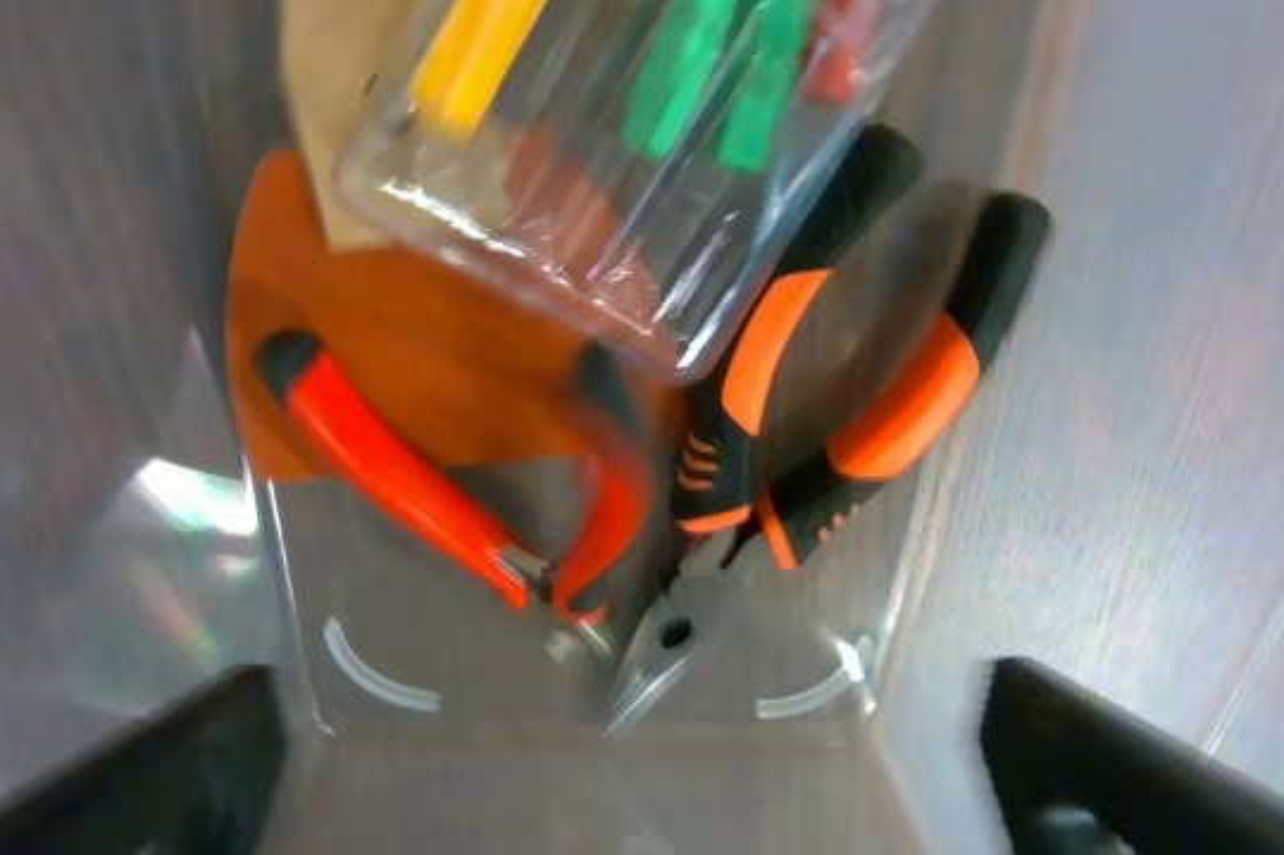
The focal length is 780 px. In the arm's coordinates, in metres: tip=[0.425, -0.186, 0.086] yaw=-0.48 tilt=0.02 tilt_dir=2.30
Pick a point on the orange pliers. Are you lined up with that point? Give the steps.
Orange pliers: at (384, 465)
Going straight down, the gripper lands at: (644, 426)
Offset right in the picture ≈ -0.054 m
Offset up in the picture ≈ -0.005 m
Picture right, in the arm's axes = (cos(yaw), sin(yaw)) = (cos(-0.48), sin(-0.48)) = (0.887, -0.462)
Picture up, in the arm's axes = (-sin(yaw), cos(yaw)) = (0.462, 0.887)
Move = offset right * picture right + offset up * picture up = -0.054 * (0.887, -0.462) + (-0.005) * (0.462, 0.887) = (-0.050, 0.021) m
Goal = tip + move = (0.425, -0.186) + (-0.050, 0.021) = (0.375, -0.165) m
Distance to move = sqrt((-0.050)^2 + 0.021^2) = 0.054 m
Lined up (within 0.02 m)? 0.054 >= 0.02, so no
